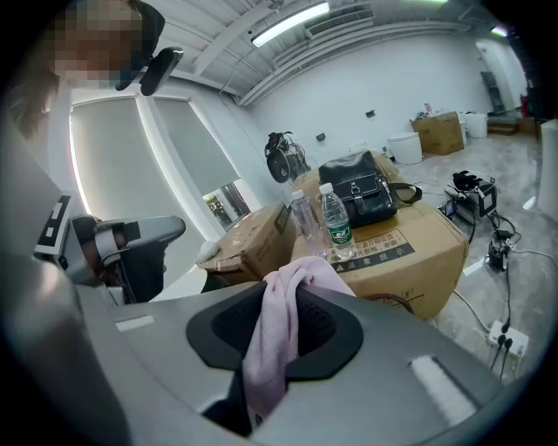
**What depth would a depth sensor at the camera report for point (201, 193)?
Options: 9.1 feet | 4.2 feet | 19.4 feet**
4.2 feet

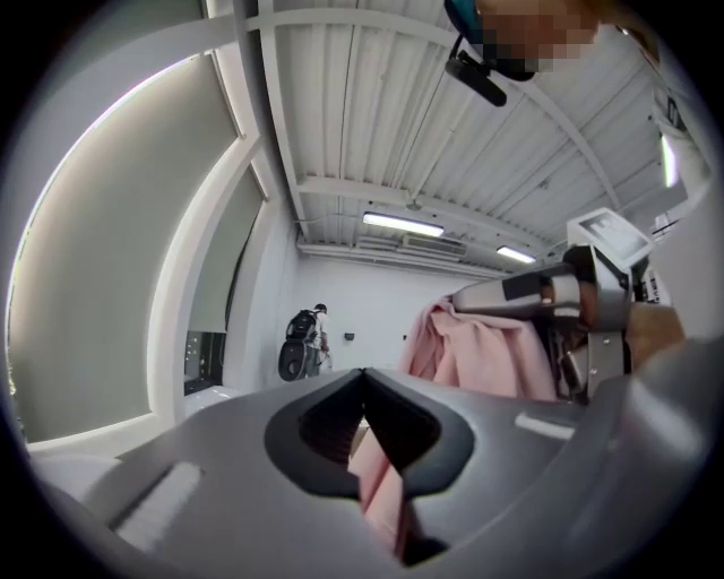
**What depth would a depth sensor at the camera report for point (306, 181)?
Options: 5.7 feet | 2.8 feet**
5.7 feet

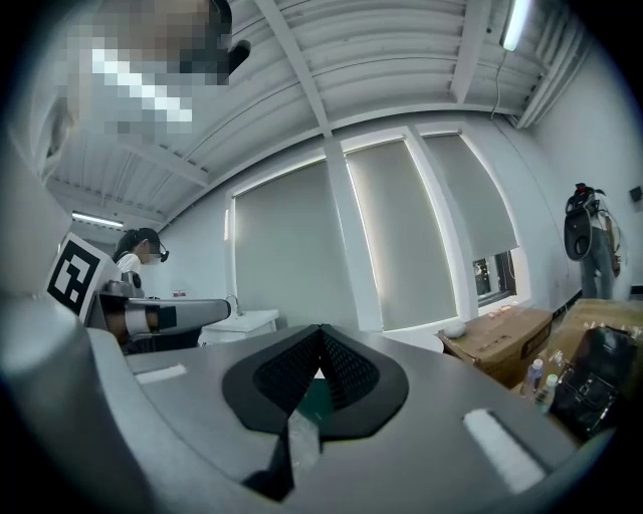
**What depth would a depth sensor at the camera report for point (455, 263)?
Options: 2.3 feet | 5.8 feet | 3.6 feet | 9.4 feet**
3.6 feet

